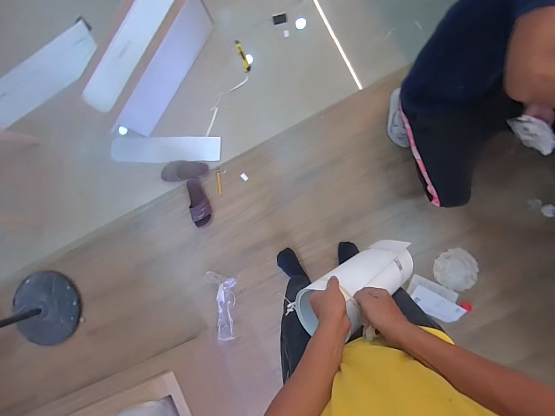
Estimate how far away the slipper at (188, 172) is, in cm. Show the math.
Opposite edges: (160, 173), (209, 167)
Physical size across the view ≈ 23.9 cm
Size in pixels = √((209 - 160)² + (173 - 167)²) = 49 px
Focal length ≈ 270 px
Depth = focal length · physical size / size in pixels = 270 · 23.9 / 49 = 131.7 cm
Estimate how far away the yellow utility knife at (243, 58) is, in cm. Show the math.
Opposite edges: (237, 40), (248, 72)
Physical size across the view ≈ 16.4 cm
Size in pixels = √((248 - 237)² + (72 - 40)²) = 34 px
Depth = focal length · physical size / size in pixels = 270 · 16.4 / 34 = 130.2 cm
